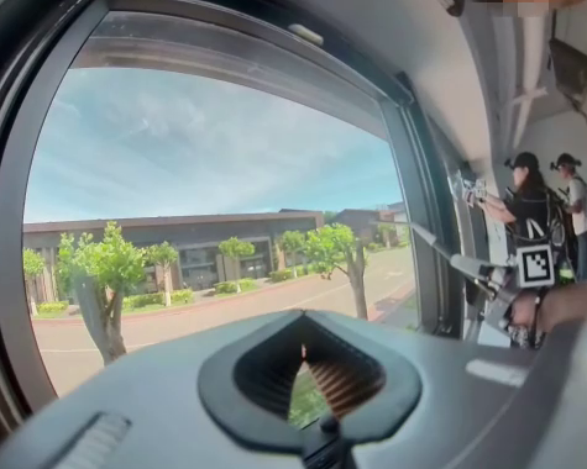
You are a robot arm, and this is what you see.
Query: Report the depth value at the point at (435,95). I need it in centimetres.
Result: 58 centimetres
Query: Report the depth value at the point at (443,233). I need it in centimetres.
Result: 45 centimetres
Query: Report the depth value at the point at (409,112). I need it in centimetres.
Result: 46 centimetres
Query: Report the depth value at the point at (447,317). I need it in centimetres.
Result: 45 centimetres
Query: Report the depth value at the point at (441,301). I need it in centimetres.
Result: 46 centimetres
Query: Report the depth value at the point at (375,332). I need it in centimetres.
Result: 8 centimetres
